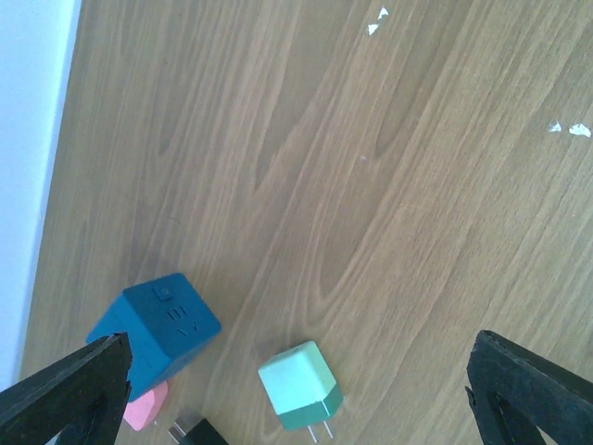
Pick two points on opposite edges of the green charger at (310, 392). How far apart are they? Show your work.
Real size ≈ 4.5 cm
Edge pixels: (274, 411), (336, 380)
Size in the image = √((336 - 274)² + (411 - 380)²) = 69 px
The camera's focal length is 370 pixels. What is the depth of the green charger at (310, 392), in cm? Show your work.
Distance from the camera = focal length · real size / size in the image = 370 · 4.5 / 69 = 24.1 cm
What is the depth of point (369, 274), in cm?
23.2
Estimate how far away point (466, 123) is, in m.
0.20
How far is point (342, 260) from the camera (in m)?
0.24
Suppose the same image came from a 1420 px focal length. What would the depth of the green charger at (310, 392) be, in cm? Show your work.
Distance from the camera = focal length · real size / size in the image = 1420 · 4.5 / 69 = 92.6 cm
